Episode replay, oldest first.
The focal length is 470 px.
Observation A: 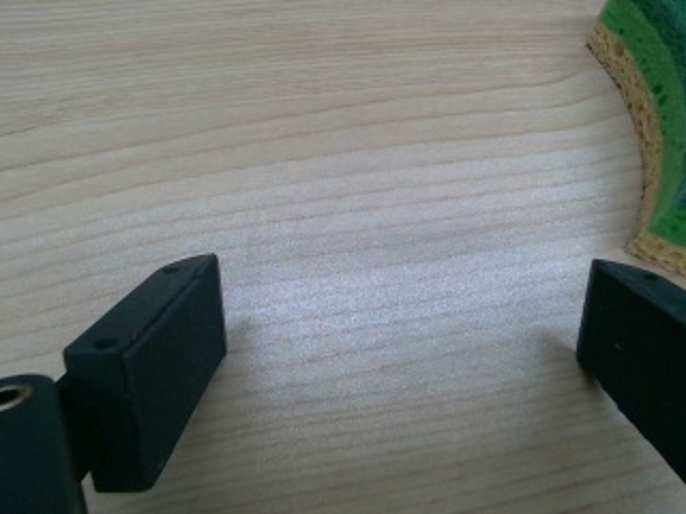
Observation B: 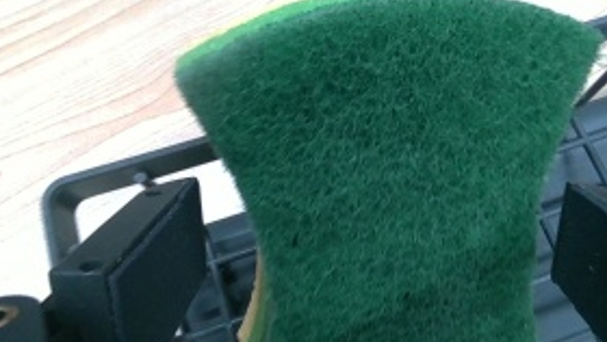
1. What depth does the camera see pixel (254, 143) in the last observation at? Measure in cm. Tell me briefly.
About 8.2 centimeters.
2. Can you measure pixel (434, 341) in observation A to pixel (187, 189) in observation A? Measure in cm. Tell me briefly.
Roughly 7.6 centimeters.
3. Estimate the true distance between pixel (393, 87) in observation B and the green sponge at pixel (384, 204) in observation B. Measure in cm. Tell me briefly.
I'd say 2.2 centimeters.
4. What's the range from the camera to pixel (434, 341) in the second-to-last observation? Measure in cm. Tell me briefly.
Roughly 10.5 centimeters from the viewpoint.
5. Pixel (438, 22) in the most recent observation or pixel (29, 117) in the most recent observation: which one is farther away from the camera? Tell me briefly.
Probably pixel (29, 117) in the most recent observation.
